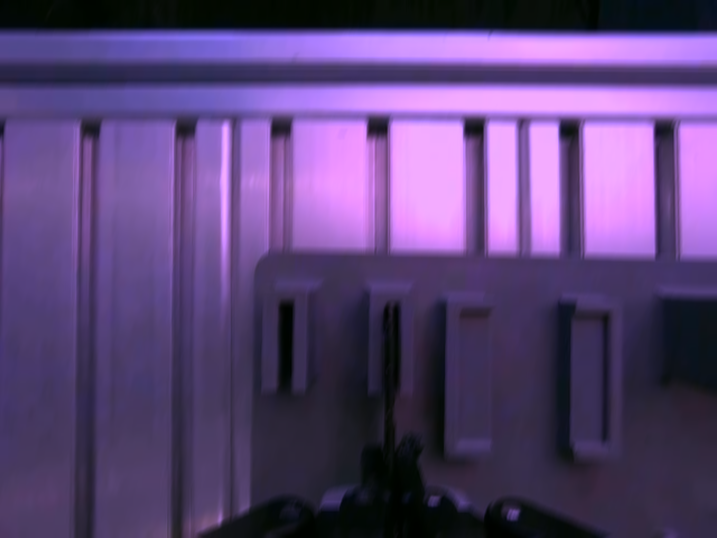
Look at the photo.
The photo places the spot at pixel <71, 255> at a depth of 18cm.
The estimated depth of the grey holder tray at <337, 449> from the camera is 17cm.
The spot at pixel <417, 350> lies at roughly 17cm from the camera.
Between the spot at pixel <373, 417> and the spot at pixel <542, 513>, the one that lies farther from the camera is the spot at pixel <373, 417>.
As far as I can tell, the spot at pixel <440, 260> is 17cm from the camera.
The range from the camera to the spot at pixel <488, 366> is 16cm.
